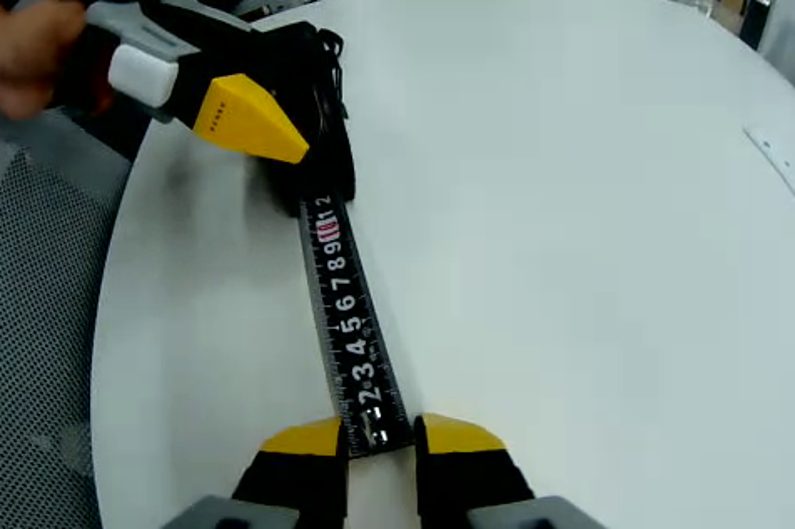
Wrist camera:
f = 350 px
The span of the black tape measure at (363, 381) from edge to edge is 23 millimeters.
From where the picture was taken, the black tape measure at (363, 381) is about 123 millimeters away.
